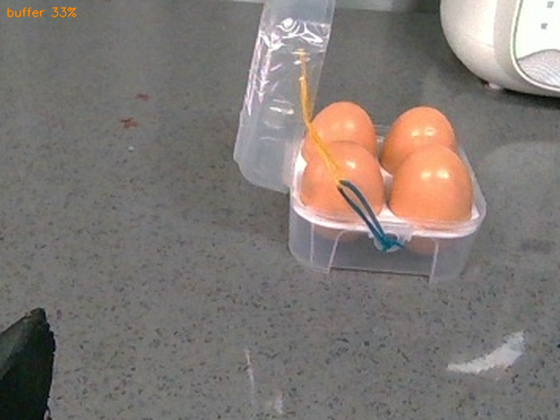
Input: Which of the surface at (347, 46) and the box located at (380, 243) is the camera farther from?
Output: The surface at (347, 46).
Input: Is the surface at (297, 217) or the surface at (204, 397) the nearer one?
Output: The surface at (204, 397).
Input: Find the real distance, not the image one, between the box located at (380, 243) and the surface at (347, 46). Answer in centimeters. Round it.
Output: 38 cm.
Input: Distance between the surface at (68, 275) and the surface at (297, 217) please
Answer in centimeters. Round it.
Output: 12 cm.
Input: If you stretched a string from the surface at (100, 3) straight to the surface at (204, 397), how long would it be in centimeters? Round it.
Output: 59 cm.
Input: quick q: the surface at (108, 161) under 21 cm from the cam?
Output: No.
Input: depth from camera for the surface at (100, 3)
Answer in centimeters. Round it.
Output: 72 cm.
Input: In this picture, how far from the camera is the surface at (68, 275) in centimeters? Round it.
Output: 31 cm.
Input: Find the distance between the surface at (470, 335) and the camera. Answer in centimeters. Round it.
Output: 30 cm.
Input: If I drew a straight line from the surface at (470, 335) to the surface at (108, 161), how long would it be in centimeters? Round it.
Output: 25 cm.
